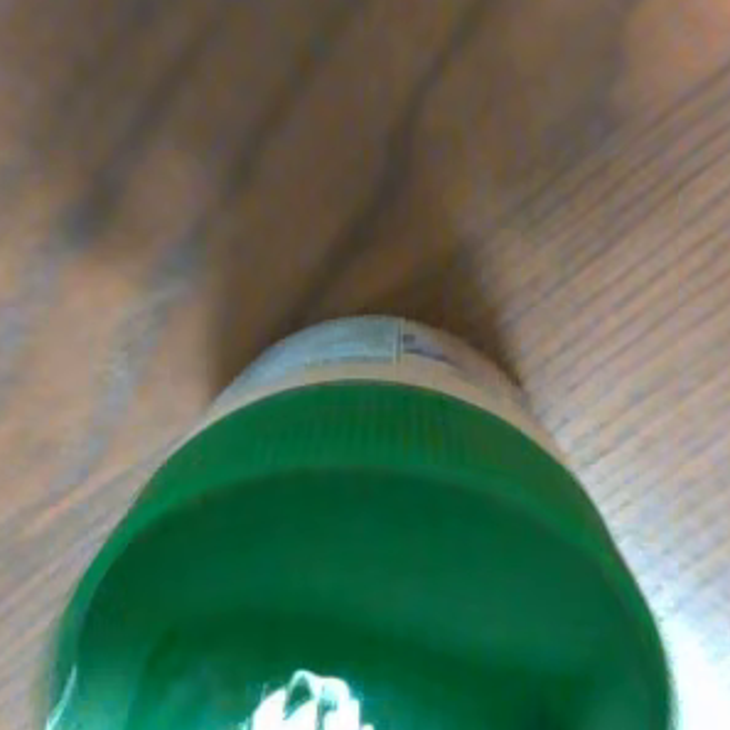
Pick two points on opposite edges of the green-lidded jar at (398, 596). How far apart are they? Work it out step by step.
True size ≈ 5.6 cm
Endpoints: (74, 596), (640, 596)
Apparent size = 640 - 74 = 566 px
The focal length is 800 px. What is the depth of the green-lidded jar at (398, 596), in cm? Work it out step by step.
Distance = focal length * true size / apparent size = 800 * 5.6 / 566 = 7.9 cm
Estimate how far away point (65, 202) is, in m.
0.151
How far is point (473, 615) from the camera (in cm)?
7.4
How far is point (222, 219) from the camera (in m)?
0.150
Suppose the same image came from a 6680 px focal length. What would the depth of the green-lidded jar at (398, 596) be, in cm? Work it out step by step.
Distance = focal length * true size / apparent size = 6680 * 5.6 / 566 = 66.1 cm
